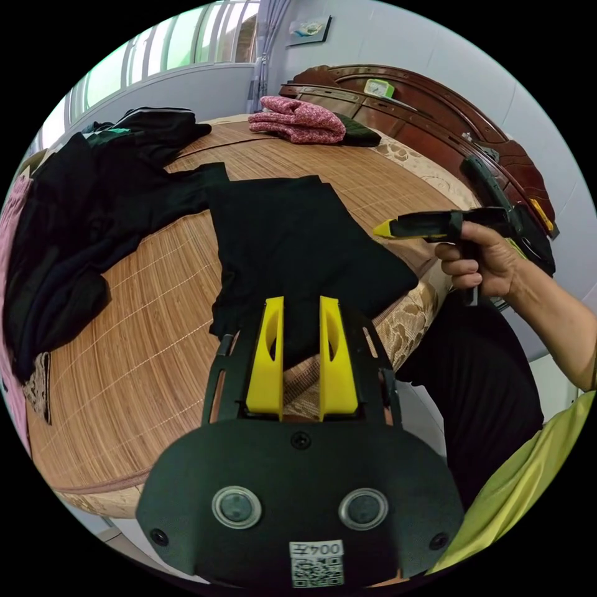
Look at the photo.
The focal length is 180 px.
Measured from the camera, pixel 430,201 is 52.0 cm away.
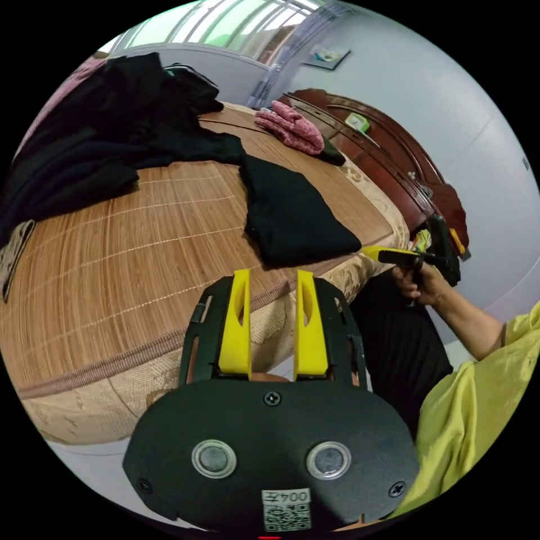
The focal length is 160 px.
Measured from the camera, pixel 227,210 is 27.2 cm away.
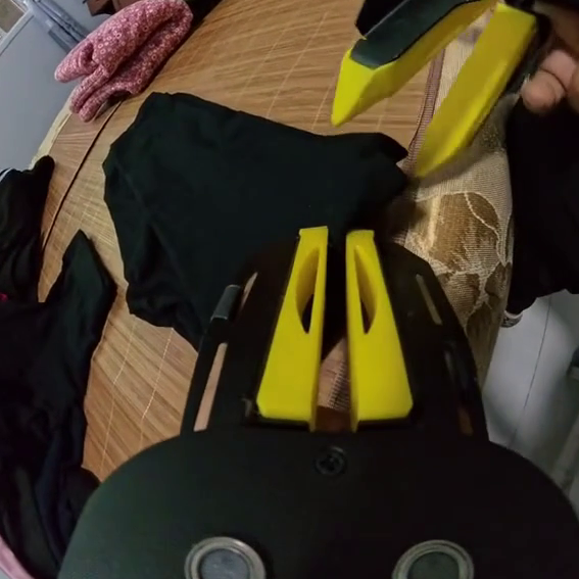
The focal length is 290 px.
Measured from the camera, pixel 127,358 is 36.3 cm away.
